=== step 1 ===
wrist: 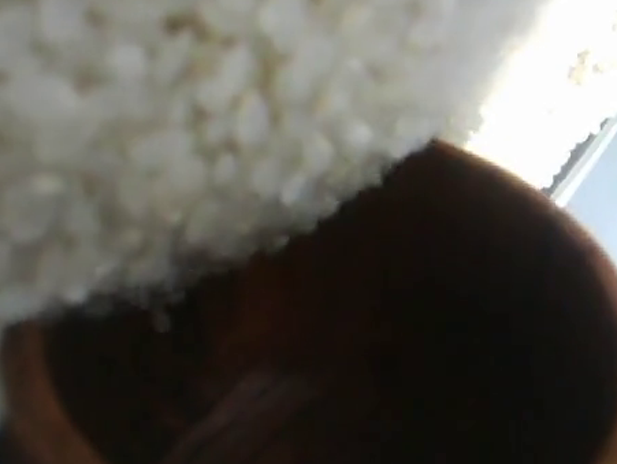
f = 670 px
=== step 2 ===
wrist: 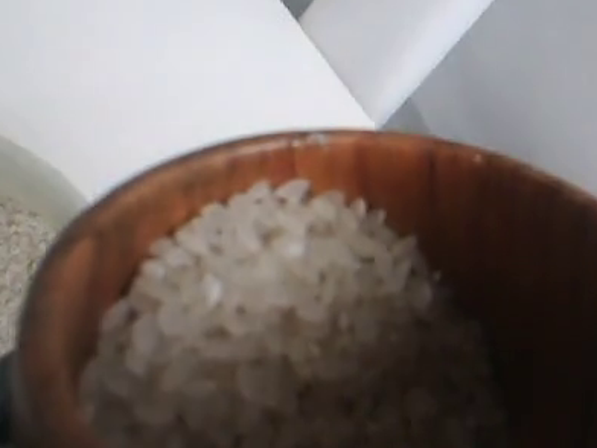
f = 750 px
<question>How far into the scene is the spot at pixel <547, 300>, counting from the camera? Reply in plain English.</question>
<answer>The depth is 10.5 centimeters.</answer>
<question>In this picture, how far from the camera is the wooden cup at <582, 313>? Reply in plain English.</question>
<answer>I'd estimate 10.0 centimeters.</answer>
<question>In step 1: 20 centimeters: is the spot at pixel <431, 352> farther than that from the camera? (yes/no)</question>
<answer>No</answer>
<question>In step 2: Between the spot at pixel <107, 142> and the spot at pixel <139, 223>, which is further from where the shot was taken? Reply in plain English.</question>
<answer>The spot at pixel <107, 142> is the more distant one.</answer>
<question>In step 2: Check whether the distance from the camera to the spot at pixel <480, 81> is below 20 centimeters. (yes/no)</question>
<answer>No</answer>
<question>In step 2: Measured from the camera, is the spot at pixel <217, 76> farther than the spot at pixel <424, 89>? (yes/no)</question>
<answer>No</answer>
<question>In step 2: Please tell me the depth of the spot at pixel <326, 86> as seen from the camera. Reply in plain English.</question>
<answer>I'd say 41.3 centimeters.</answer>
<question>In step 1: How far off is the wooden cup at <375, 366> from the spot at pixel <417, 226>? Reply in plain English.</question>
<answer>The distance is about 2.5 centimeters.</answer>
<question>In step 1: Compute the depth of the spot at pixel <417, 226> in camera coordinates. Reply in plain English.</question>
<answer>The depth is 11.0 centimeters.</answer>
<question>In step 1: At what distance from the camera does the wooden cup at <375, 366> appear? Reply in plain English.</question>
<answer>The wooden cup at <375, 366> sits about 11.6 centimeters away.</answer>
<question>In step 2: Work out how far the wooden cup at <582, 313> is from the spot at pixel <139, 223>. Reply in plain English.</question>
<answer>About 6.0 centimeters.</answer>
